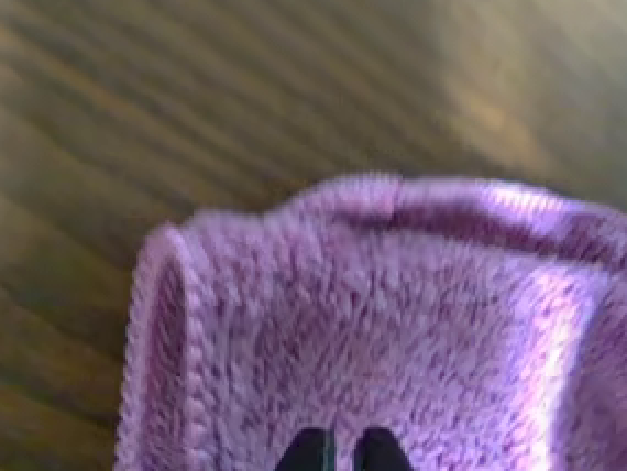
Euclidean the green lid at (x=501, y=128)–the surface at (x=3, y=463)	no green lid in this image
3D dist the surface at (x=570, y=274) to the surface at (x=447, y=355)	1.3 in
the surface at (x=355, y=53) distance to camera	5.1 in
